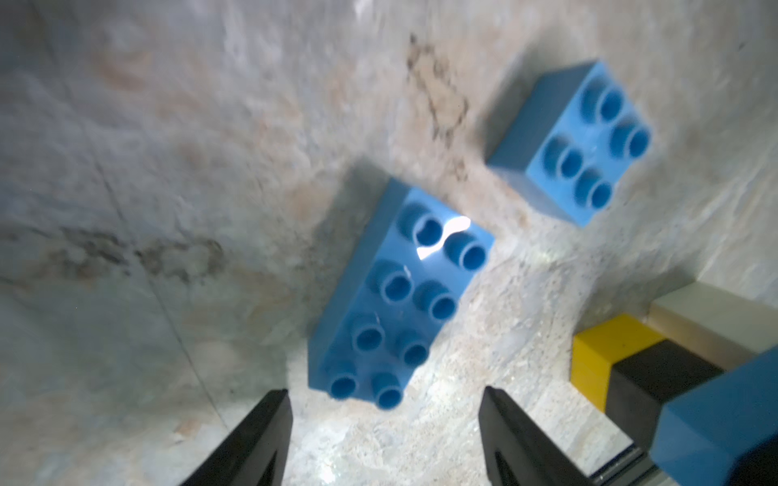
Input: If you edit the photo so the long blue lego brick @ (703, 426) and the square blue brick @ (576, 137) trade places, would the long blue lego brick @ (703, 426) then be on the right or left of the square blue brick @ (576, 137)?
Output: Left.
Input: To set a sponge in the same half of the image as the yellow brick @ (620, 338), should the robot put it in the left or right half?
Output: Right.
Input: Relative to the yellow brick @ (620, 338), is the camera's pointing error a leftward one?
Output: Yes.
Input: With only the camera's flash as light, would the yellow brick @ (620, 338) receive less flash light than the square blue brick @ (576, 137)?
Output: Yes.
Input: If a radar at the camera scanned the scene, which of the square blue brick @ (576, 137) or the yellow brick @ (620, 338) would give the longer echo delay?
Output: The yellow brick.
